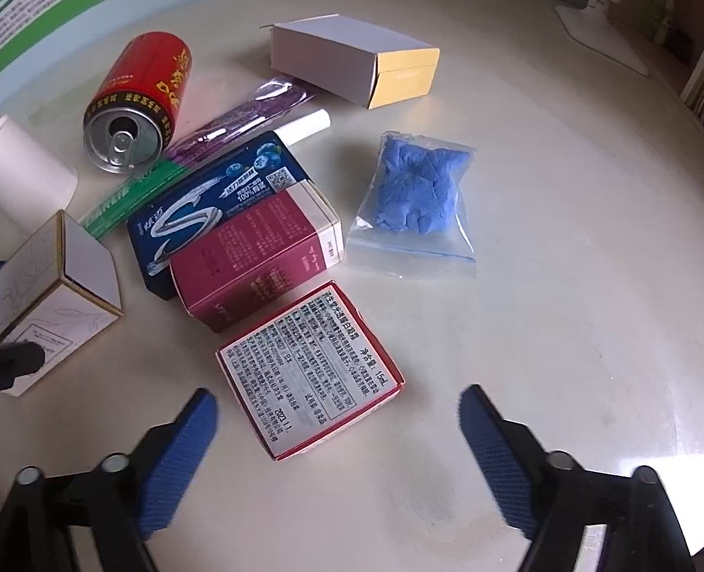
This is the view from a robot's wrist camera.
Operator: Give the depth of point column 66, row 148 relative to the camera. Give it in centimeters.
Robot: 22.3 cm.
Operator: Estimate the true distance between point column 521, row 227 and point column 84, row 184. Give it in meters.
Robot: 0.294 m.
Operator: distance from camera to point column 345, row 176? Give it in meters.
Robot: 0.175 m.
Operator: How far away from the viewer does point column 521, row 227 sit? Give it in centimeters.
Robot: 15.8 cm.
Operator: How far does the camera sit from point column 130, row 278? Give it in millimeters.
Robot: 159 mm.
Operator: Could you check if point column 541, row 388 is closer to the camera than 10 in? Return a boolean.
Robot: True
